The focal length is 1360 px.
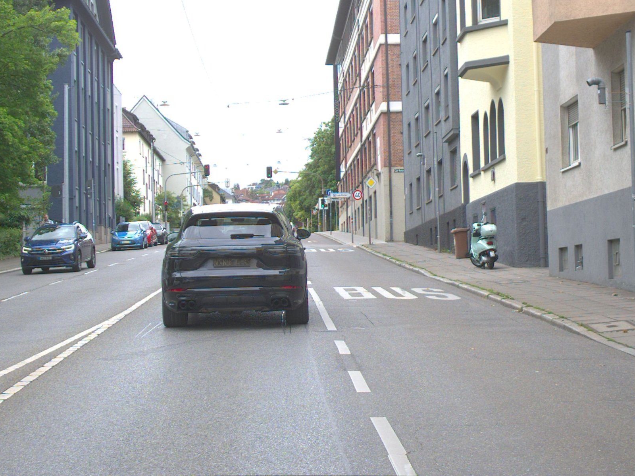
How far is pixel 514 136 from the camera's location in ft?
120

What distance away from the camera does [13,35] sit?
5133 cm

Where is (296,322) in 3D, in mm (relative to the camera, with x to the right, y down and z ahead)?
(-278, 1111, 17927)

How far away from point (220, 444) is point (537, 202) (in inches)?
992

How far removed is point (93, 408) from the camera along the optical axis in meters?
11.3

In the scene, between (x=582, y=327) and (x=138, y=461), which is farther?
(x=582, y=327)

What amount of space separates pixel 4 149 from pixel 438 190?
1771 centimetres

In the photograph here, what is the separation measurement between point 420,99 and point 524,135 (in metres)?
26.0

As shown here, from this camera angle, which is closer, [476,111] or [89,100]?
[476,111]

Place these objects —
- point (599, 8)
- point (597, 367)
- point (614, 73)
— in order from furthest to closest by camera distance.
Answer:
point (614, 73), point (599, 8), point (597, 367)

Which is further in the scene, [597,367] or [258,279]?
[258,279]

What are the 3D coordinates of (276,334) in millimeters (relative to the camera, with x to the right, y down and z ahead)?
(-540, 1243, 17638)

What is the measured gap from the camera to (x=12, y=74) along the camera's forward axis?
176ft

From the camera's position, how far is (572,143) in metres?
28.2

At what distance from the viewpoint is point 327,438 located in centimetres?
972

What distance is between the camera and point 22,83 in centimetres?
5564

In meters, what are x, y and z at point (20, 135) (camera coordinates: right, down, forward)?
(-11.04, -3.79, 50.45)

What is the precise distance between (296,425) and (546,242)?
24172 millimetres

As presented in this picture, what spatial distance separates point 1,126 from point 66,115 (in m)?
10.4

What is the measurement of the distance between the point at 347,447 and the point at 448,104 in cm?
4197

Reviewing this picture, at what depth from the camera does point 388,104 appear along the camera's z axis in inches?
3058

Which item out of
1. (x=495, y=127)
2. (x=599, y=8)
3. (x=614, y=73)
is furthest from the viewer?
(x=495, y=127)

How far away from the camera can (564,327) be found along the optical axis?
19.0 m
